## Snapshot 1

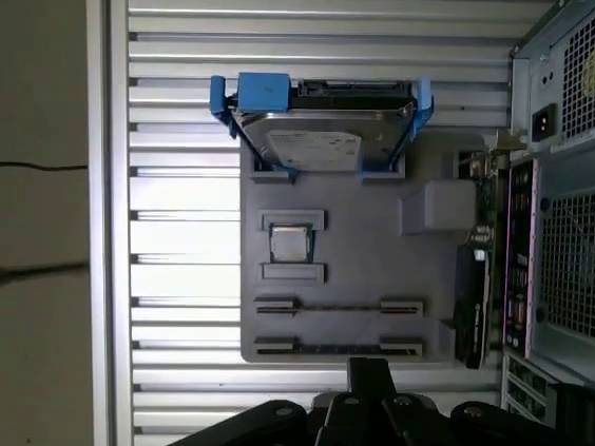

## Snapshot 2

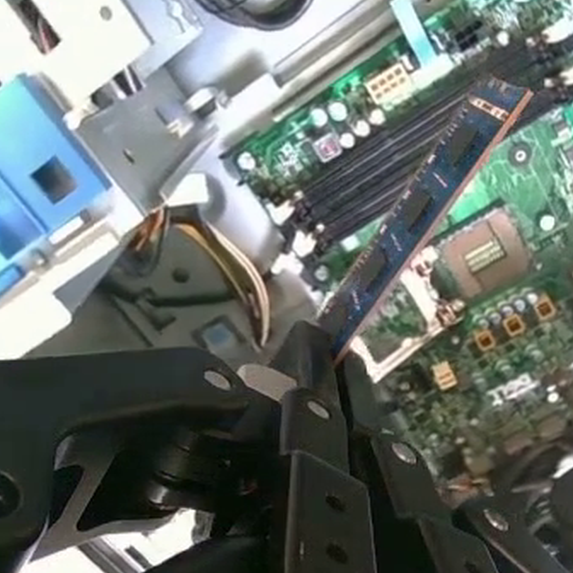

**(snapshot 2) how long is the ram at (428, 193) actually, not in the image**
approximately 63 millimetres

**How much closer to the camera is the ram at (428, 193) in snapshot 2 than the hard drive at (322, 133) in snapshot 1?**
109 millimetres

